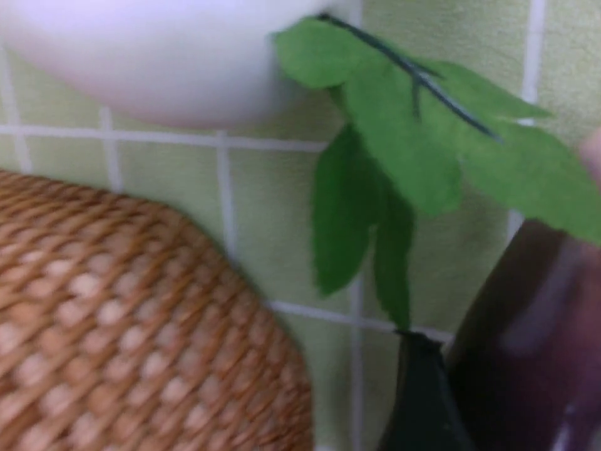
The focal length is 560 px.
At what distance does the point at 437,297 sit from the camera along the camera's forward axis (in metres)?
0.131

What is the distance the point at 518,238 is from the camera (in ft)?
0.334

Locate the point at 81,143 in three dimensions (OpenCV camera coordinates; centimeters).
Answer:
(-6.6, -2.5, 17.6)

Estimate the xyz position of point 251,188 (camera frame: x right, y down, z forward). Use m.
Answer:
(-0.013, -0.010, 0.150)

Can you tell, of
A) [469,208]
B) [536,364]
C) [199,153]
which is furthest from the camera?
[199,153]

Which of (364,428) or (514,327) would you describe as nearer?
(514,327)

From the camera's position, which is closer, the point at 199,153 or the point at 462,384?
the point at 462,384

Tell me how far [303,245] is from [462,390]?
0.060 meters

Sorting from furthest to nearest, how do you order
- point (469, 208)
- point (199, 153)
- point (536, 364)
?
point (199, 153), point (469, 208), point (536, 364)

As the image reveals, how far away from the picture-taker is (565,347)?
0.090m

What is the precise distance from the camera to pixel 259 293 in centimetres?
15.8

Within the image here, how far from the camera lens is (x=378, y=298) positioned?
0.457 ft

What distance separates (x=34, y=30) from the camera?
0.098 meters

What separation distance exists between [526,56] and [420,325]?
0.212 ft

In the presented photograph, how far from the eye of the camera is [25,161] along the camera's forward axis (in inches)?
7.51

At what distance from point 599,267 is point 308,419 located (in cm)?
9.5

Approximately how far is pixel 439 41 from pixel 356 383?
88mm

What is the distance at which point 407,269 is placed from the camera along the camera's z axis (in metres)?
0.133

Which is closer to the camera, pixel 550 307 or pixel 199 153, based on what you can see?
pixel 550 307

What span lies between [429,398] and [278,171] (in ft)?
0.241

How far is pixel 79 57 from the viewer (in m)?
0.098

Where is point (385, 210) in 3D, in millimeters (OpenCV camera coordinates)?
(20, -3, 130)
